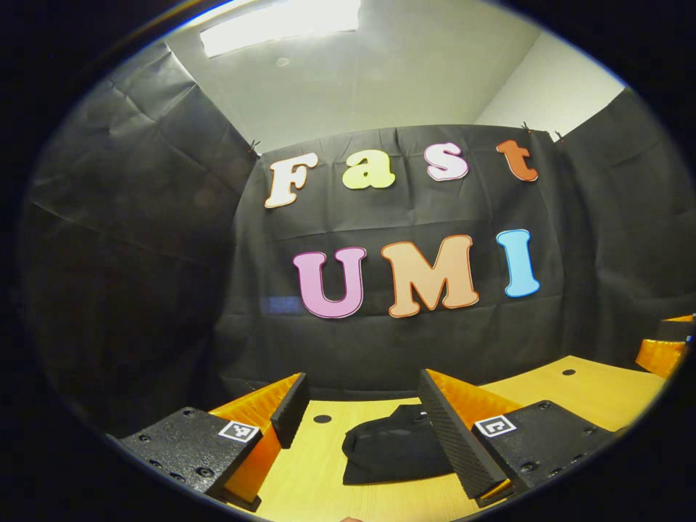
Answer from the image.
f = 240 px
distance camera the surface at (420, 270)
a. 2.162 meters
b. 0.450 meters
c. 1.282 meters
d. 0.760 meters

d. 0.760 meters

How far from the camera would you say the surface at (415, 189) is?
a. 1.589 meters
b. 0.824 meters

b. 0.824 meters

Checking: how far is the surface at (465, 329) from my camera right now?
a. 0.160 meters
b. 0.077 meters
c. 0.333 meters
d. 0.694 meters

d. 0.694 meters

Say whether the surface at (506, 364) sits closer to the lens than the surface at (338, 106) does.
a. Yes
b. No

a. Yes

How much distance separates the camera from the surface at (391, 209)?
a. 0.547 meters
b. 0.834 meters

b. 0.834 meters

